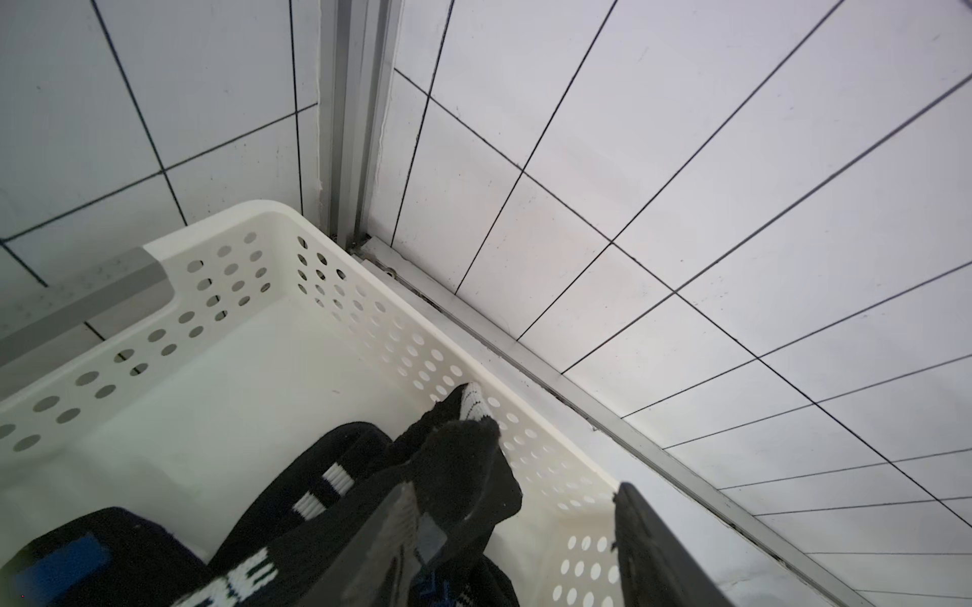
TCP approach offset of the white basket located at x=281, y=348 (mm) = 137
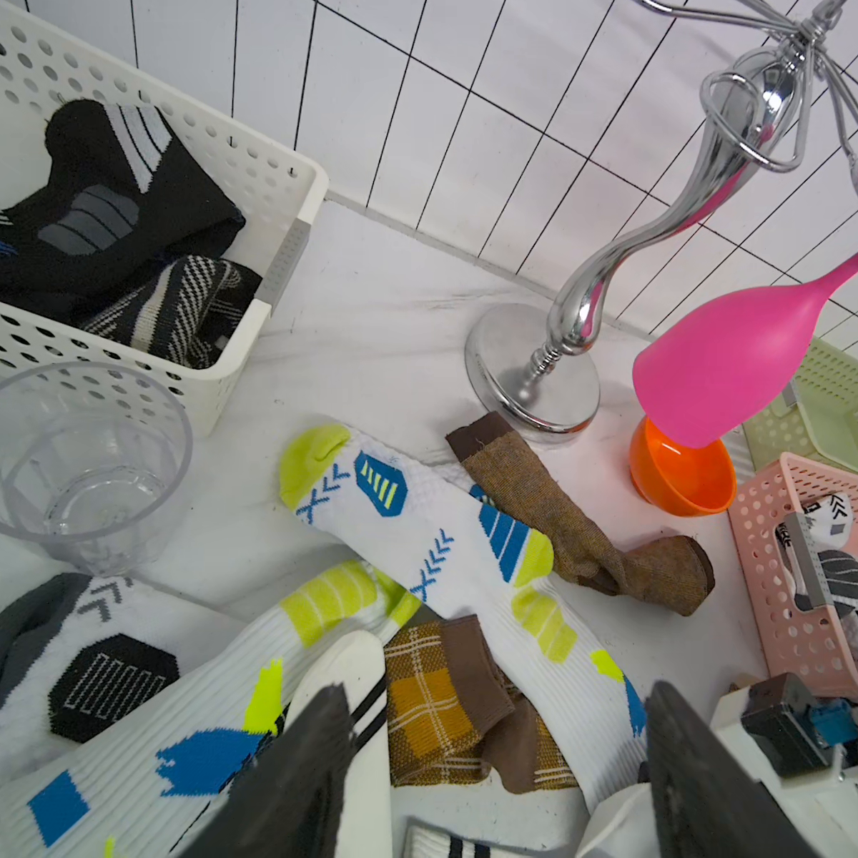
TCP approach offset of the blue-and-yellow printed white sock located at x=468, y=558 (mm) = 204
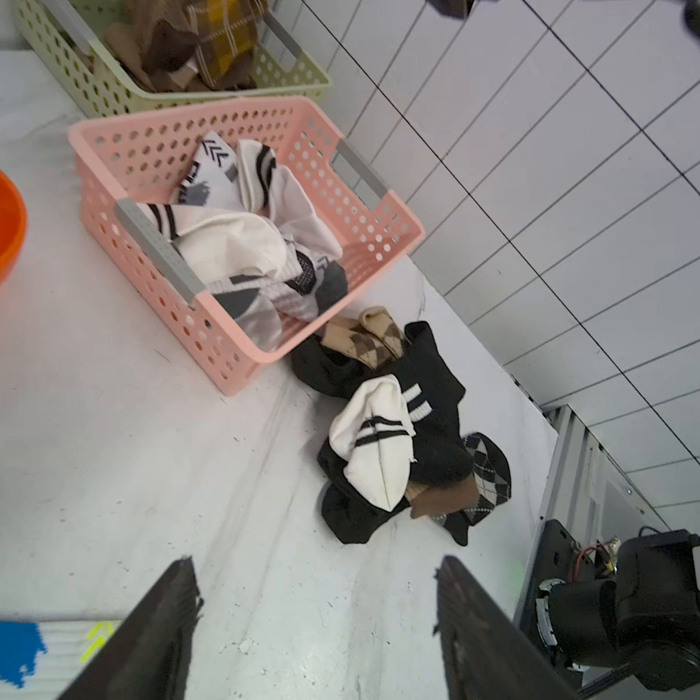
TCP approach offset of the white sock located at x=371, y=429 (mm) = 199
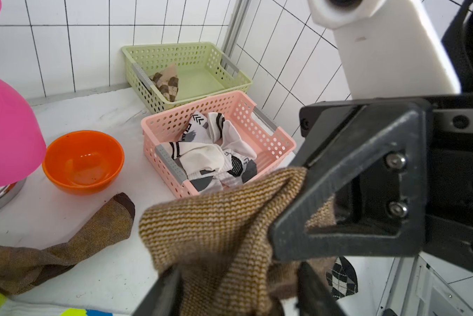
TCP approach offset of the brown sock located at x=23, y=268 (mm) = 126
